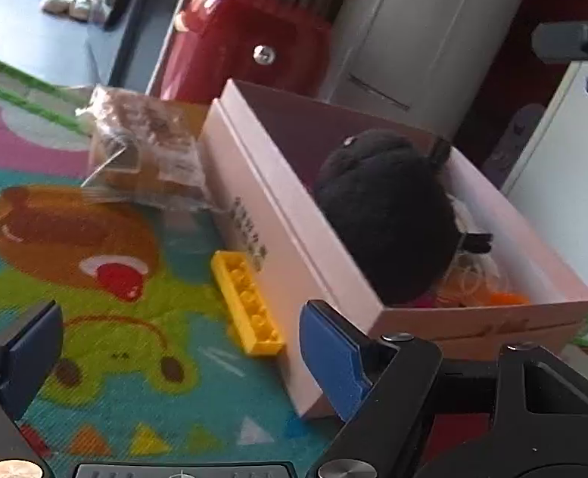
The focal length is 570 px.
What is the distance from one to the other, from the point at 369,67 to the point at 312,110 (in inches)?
29.30

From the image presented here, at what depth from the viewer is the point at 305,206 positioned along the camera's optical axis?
25.6 cm

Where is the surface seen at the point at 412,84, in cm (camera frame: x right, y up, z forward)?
(23.6, 29.1, 105.7)

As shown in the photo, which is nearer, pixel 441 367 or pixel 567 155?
pixel 441 367

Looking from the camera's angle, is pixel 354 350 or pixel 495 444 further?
pixel 354 350

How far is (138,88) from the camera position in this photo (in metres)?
1.380

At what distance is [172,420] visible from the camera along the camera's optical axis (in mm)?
215

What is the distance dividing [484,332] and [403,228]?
0.065 metres

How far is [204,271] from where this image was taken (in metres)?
0.297

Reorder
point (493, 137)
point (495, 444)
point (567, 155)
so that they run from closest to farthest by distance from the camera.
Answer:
point (495, 444) → point (567, 155) → point (493, 137)

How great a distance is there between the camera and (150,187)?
0.967ft

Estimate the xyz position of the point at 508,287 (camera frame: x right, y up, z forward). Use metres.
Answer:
(0.152, -0.037, 0.378)

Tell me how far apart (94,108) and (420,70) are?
84.6 cm

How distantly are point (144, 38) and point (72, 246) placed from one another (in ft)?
4.157

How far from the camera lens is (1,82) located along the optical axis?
35.5cm

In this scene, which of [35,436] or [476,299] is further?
[476,299]

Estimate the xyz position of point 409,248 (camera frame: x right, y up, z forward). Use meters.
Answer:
(0.057, -0.005, 0.276)

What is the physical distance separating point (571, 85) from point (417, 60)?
1.013 ft

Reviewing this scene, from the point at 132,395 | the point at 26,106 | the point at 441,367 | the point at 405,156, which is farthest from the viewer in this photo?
the point at 26,106

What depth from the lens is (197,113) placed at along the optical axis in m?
0.461

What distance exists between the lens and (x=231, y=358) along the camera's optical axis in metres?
0.257

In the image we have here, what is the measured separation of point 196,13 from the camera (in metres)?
0.856

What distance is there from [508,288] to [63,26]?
2095 millimetres
